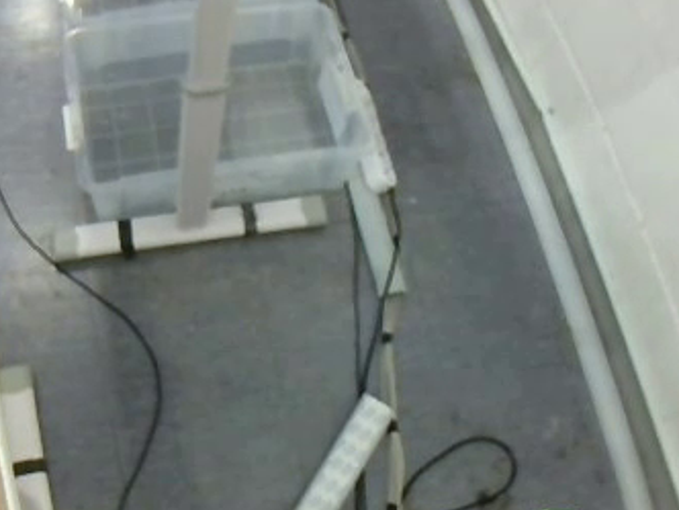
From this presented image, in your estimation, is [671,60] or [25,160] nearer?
[671,60]

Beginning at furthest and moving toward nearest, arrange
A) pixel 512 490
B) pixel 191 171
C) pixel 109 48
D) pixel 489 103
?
pixel 489 103, pixel 109 48, pixel 512 490, pixel 191 171

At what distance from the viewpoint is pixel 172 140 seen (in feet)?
4.582

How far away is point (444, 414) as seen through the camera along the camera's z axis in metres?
1.295

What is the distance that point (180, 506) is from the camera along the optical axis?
113.8 cm

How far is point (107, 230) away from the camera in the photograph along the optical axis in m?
1.306

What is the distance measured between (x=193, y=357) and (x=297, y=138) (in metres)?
0.508

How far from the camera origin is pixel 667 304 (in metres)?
1.265

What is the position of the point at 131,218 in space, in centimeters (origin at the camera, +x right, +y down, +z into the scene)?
(-37.6, -7.2, 132.0)

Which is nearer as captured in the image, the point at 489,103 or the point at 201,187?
the point at 201,187

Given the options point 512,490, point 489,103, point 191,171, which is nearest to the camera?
point 191,171

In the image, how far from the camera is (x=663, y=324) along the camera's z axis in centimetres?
128.4

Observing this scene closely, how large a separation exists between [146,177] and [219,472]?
0.510 meters

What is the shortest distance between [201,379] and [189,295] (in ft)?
0.506

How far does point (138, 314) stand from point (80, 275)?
0.129 meters

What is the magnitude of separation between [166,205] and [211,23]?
1.732 feet

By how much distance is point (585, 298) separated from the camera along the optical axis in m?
1.454

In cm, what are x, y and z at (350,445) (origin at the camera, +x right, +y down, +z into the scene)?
(1.8, 31.5, 121.1)

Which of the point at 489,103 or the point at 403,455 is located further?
the point at 489,103

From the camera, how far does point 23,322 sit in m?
1.212

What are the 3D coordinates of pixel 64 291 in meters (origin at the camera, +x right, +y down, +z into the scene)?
(-0.483, 0.056, 1.251)

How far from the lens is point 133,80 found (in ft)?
4.696

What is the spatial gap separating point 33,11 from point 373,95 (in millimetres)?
772
